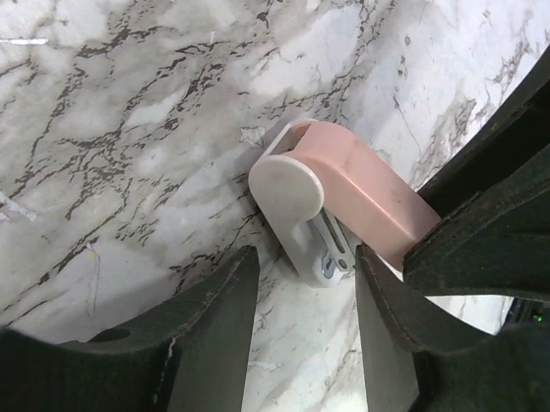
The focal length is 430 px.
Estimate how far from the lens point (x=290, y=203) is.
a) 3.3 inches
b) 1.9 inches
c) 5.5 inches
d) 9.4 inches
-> c)
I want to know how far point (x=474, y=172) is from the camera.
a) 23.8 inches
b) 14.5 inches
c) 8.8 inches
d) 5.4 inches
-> d)
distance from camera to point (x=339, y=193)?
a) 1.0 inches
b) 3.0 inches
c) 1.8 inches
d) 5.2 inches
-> d)
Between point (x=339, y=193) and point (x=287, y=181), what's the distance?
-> 0.7 inches
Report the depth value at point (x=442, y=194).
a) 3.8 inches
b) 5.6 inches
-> b)
